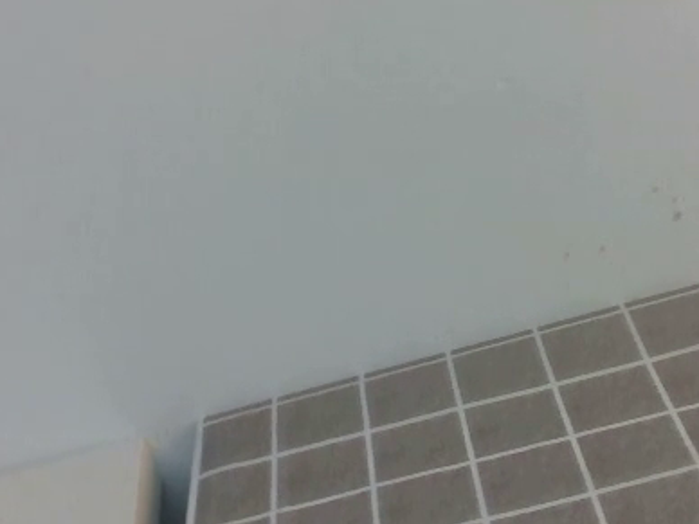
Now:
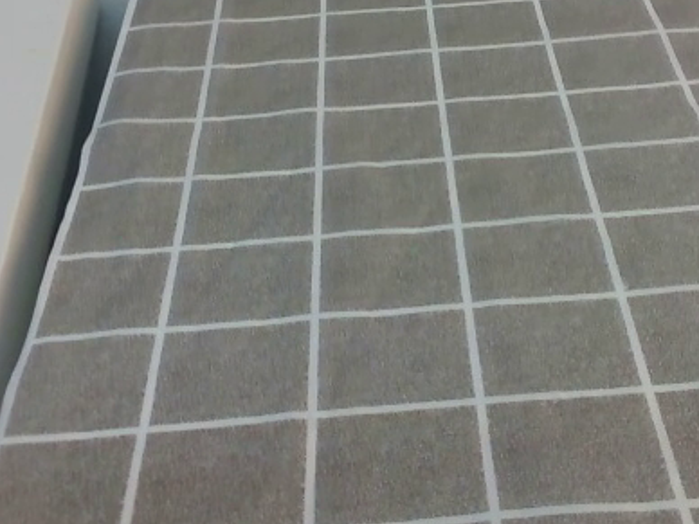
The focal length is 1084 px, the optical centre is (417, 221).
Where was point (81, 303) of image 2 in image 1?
out of view
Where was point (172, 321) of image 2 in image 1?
out of view
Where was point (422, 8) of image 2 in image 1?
[466, 464]
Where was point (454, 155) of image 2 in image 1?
out of view
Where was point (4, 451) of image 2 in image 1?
out of view
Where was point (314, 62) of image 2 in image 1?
out of view
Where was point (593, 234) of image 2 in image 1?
out of view
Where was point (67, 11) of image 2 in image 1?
[133, 520]
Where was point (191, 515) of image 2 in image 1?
out of view
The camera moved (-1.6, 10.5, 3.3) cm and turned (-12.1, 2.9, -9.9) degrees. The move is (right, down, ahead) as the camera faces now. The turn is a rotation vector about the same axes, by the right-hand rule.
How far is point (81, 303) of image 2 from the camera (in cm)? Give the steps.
In image 1: out of view, so can't triangulate
Estimated depth ≈ 35.7 cm
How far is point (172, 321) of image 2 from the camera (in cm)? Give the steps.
In image 1: out of view, so can't triangulate
Estimated depth ≈ 34.8 cm
